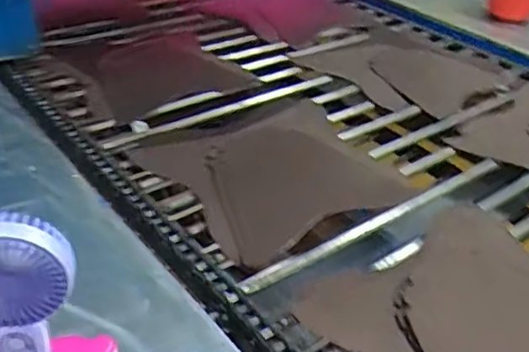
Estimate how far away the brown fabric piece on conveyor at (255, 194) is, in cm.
81.6
